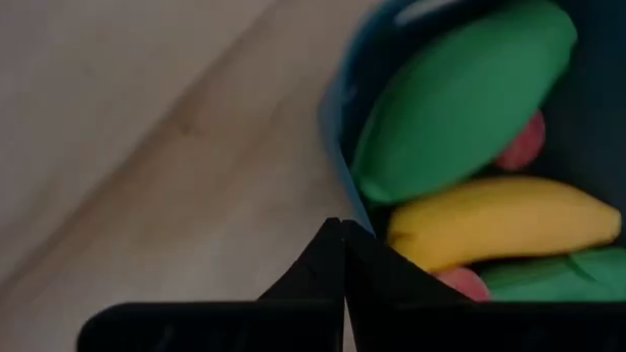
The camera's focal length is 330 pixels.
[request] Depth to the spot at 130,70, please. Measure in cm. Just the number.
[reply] 12.3
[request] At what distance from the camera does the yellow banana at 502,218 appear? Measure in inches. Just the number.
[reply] 4.8
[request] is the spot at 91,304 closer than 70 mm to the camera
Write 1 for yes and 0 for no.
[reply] 0
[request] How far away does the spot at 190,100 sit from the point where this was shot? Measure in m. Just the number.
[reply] 0.130
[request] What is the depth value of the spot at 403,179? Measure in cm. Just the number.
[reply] 11.4
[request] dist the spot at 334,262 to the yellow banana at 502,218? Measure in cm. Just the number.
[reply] 8.1
